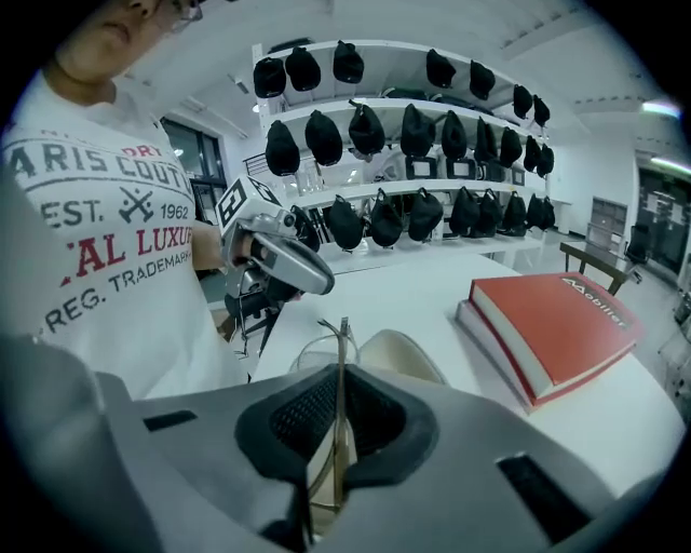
Input: How far does pixel <371, 226> lie from the point of view of this shot (cm)?
Output: about 71.4 centimetres
Input: How far does pixel <488, 294> lie from the point of view of this shot (cm)?
Output: about 16.2 centimetres
Input: How far does pixel <428, 187> lie from the point of view of this shot (cm)?
Output: about 68.5 centimetres
Input: How far does pixel <490, 280> lie from the point of view of this shot (cm)?
Output: about 18.2 centimetres
